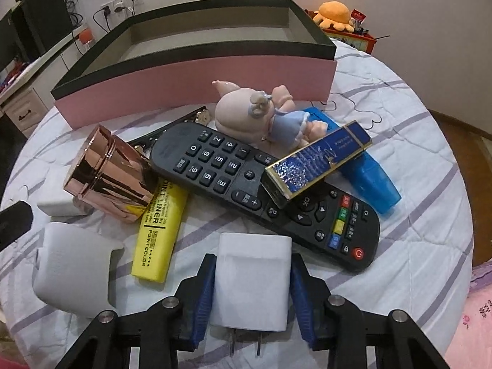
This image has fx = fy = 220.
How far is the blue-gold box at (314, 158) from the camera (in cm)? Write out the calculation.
Physical size ~ 1.9 cm
Edges: (305, 145), (326, 175)
Apparent size = sqrt((326 - 305)**2 + (175 - 145)**2) = 37 px
Distance from the camera = focal length * physical size / apparent size = 220 * 1.9 / 37 = 11.3 cm
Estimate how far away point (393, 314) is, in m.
0.065
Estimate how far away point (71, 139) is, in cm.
17.5
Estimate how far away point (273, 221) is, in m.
0.115
